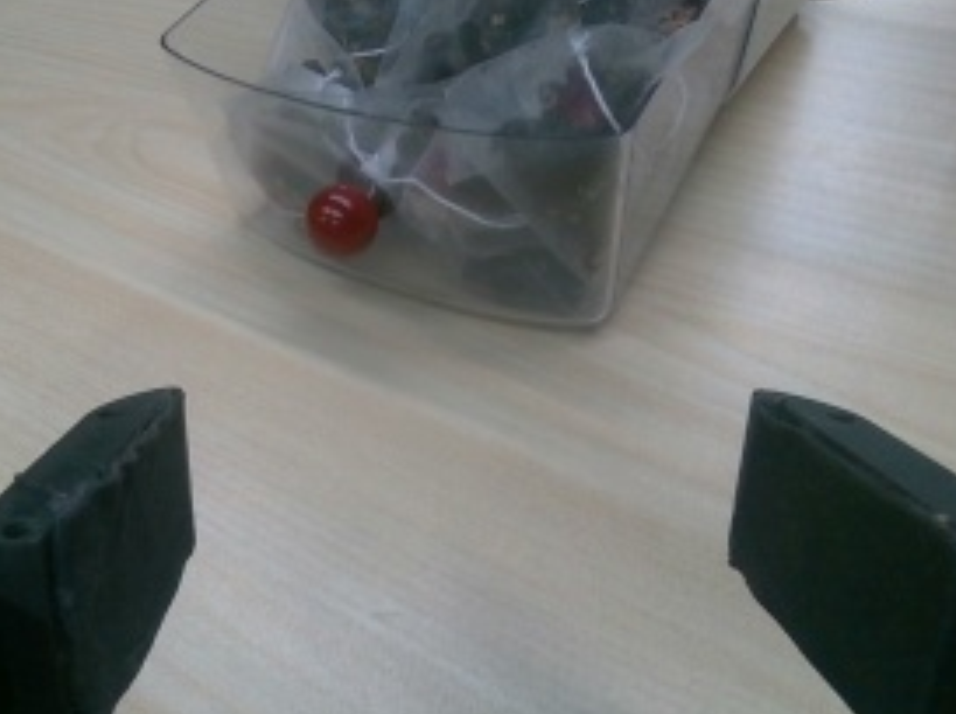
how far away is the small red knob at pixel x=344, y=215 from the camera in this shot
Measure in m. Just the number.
0.175
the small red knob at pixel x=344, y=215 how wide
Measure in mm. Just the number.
17
